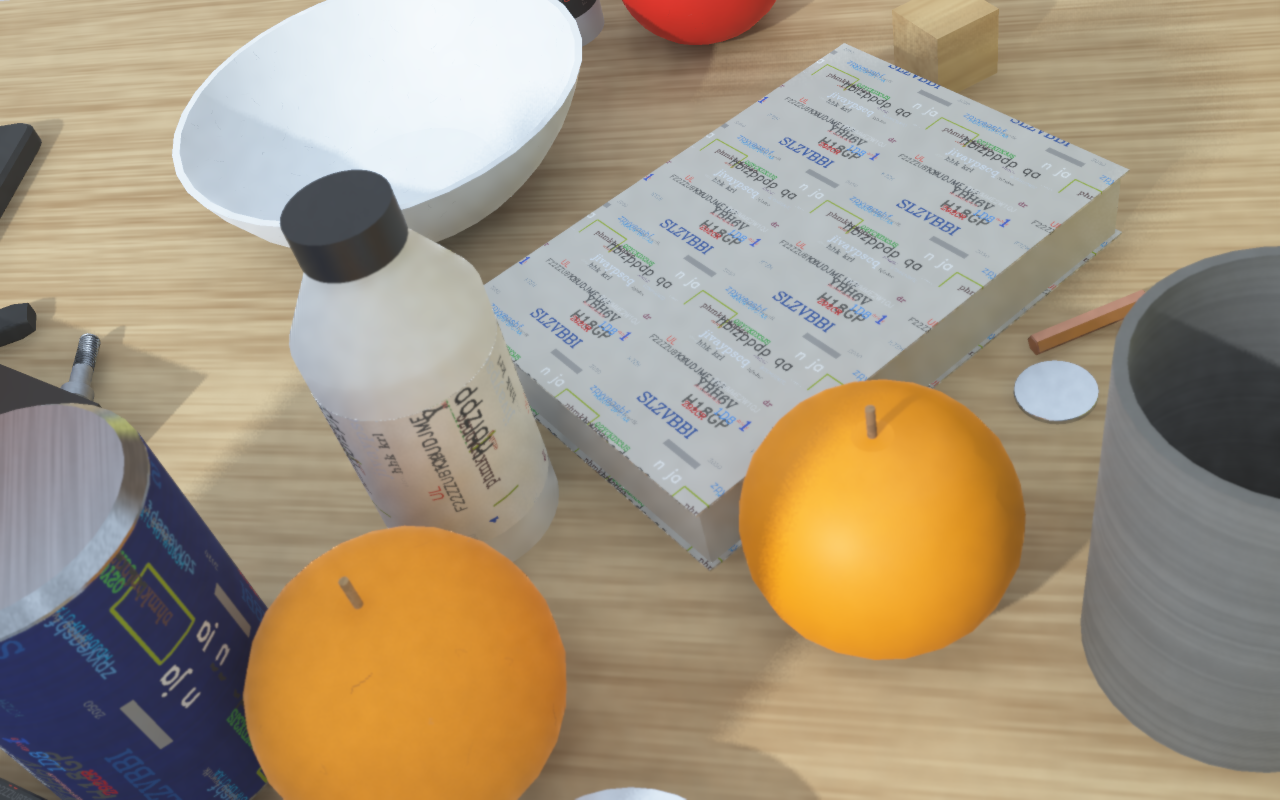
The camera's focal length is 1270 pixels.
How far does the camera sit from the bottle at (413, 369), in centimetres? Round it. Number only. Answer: 33
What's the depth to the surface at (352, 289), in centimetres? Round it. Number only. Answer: 33
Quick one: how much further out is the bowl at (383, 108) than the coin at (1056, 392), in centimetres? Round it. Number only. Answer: 17
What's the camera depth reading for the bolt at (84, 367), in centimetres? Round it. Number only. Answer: 49
